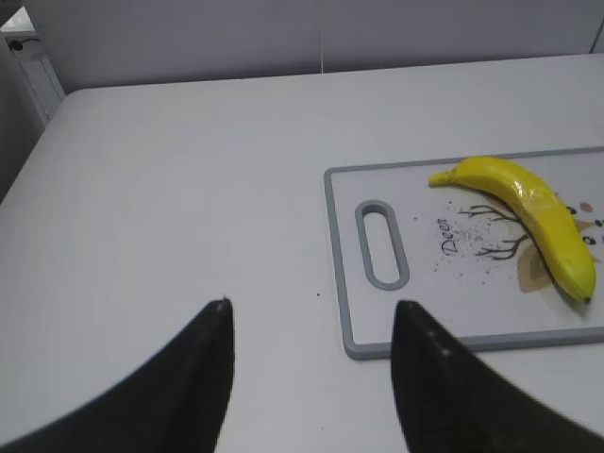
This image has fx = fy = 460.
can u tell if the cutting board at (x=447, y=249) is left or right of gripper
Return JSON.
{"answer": "right"}
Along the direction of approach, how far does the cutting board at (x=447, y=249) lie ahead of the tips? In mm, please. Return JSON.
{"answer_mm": 304}
